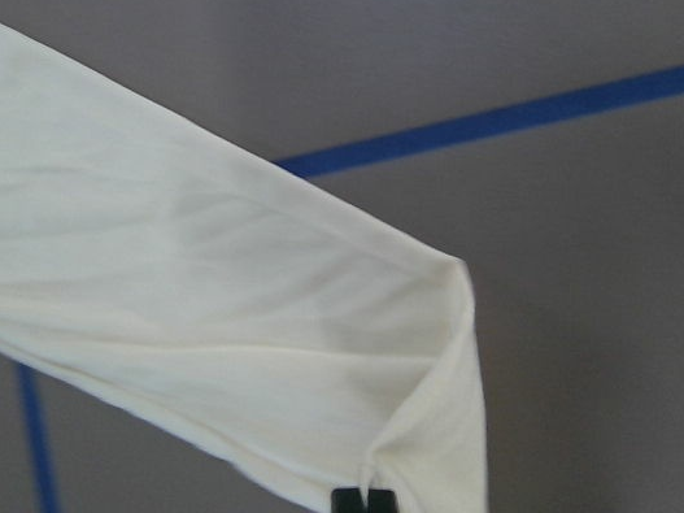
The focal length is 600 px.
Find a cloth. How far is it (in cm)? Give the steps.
Pixel: (81, 230)
Endpoints: (110, 401), (236, 147)
Span in pixels = √((236 - 110)² + (401 - 147)²) = 284 px
True span ≈ 12.7 cm
Depth = focal length · true span / span in pixels = 600 · 12.7 / 284 = 26.8 cm
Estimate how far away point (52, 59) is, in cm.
28.2
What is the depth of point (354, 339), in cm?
24.0
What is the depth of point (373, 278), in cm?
24.1
